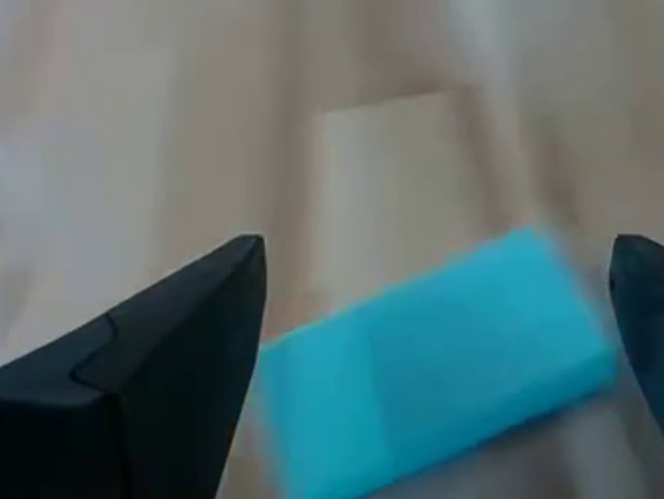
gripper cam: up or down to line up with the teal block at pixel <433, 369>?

Down

